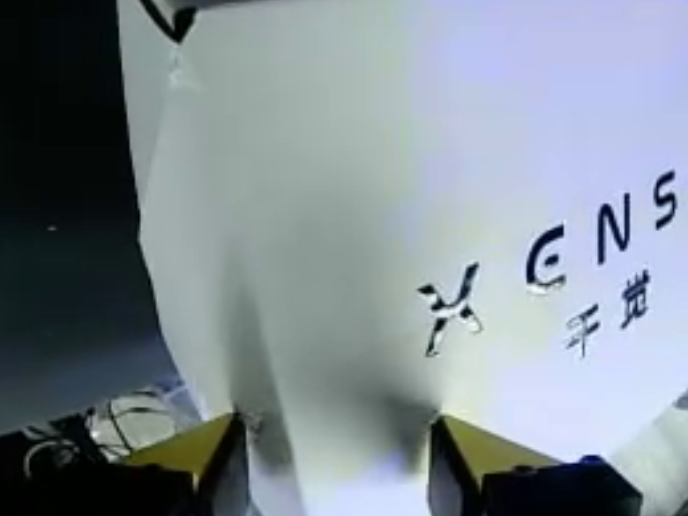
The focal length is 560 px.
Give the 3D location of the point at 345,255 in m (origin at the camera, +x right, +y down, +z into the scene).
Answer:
(0.000, 0.000, 0.095)

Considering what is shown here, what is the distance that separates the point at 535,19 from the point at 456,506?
0.098m

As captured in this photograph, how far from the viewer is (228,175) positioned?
3.19 inches

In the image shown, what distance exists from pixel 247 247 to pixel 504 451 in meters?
0.063

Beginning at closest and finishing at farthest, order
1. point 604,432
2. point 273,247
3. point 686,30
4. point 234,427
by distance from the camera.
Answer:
point 273,247 < point 234,427 < point 686,30 < point 604,432

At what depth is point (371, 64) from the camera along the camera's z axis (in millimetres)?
84

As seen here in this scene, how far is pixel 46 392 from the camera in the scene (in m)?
0.196

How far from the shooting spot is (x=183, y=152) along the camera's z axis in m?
0.089

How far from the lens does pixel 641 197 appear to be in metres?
0.145

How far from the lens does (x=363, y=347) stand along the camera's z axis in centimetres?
10.4

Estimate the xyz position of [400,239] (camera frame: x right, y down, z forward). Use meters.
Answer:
(0.010, -0.003, 0.100)

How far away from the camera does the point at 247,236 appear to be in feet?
0.281

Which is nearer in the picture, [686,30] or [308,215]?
[308,215]

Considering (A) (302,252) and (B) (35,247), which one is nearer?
(A) (302,252)

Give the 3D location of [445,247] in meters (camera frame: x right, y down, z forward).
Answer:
(0.020, -0.002, 0.108)

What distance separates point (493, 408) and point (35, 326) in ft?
0.468

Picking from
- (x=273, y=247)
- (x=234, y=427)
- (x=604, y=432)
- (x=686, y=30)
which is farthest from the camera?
(x=604, y=432)

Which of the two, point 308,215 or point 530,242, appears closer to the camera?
point 308,215

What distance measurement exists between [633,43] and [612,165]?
33mm

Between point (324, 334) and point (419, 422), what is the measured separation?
1.45 inches

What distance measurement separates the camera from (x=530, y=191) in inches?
4.65

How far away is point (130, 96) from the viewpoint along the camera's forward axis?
110 mm

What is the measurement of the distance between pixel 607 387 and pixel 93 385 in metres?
0.193
